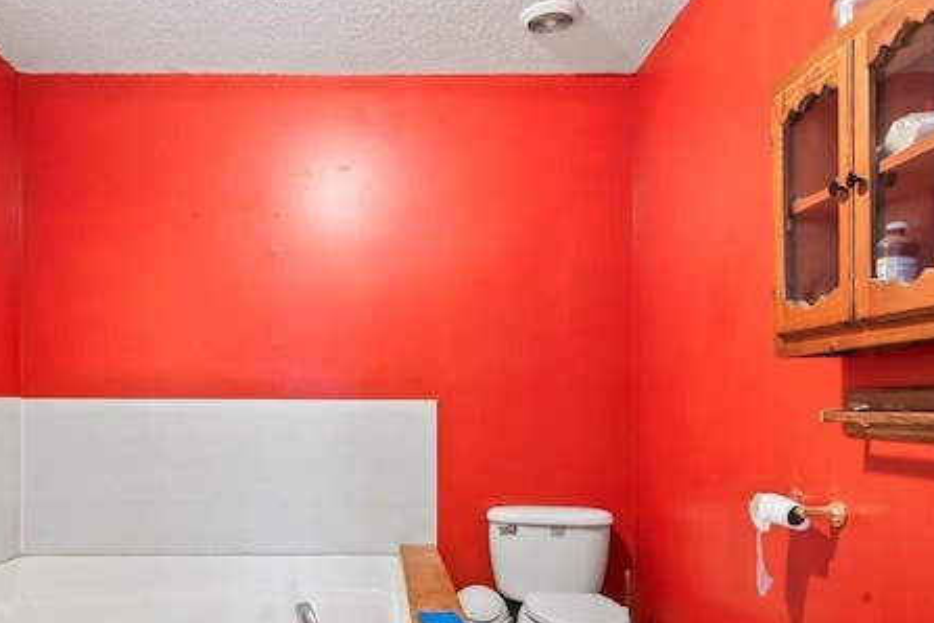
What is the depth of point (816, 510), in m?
1.54
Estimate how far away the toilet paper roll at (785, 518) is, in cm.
162.7
